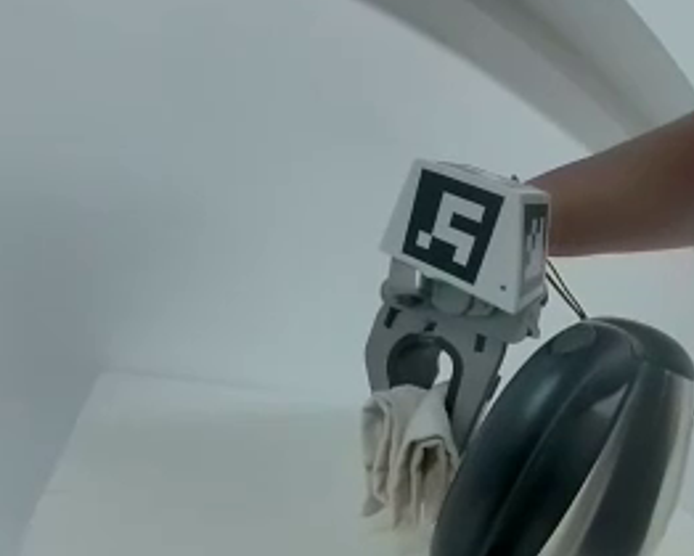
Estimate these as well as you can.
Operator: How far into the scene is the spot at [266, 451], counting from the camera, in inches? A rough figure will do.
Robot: 15 in.
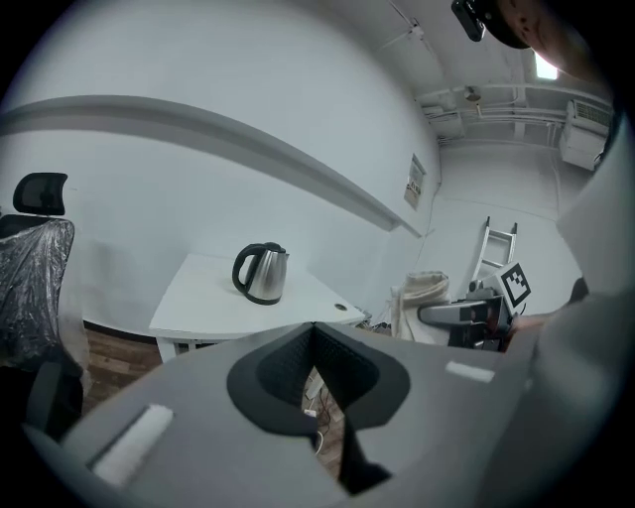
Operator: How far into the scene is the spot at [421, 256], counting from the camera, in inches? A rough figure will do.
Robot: 70 in.
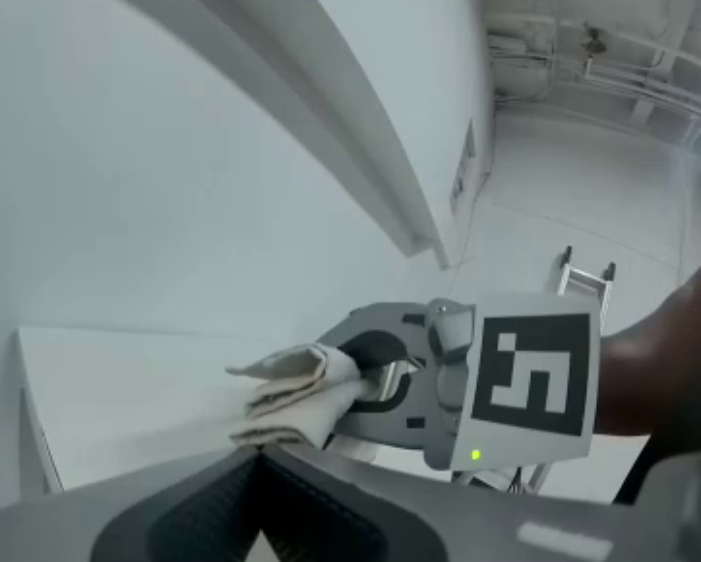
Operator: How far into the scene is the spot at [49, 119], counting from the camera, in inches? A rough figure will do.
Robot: 10 in.
